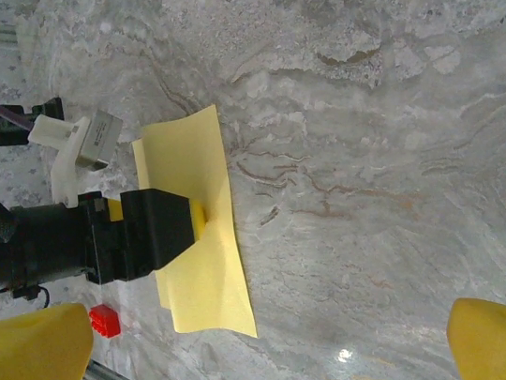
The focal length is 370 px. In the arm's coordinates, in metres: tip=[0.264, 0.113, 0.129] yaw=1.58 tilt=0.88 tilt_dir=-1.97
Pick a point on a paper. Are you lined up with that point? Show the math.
Paper: pixel (178, 154)
Spot straight below the gripper: (452, 232)
Offset right in the picture ≈ -0.244 m
Offset up in the picture ≈ 0.030 m
Picture right, in the arm's axes = (cos(yaw), sin(yaw)) = (cos(1.58), sin(1.58)) = (-0.009, 1.000)
Picture up, in the arm's axes = (-sin(yaw), cos(yaw)) = (-1.000, -0.009)
Move = offset right × picture right + offset up × picture up = -0.244 × (-0.009, 1.000) + 0.030 × (-1.000, -0.009) = (-0.028, -0.244) m
Target = tip + move = (0.264, 0.113) + (-0.028, -0.244) = (0.236, -0.131) m
Distance to move = √((-0.028)² + (-0.244)²) = 0.246 m
Lined up (within 0.02 m)? 0.246 ≥ 0.02, so no
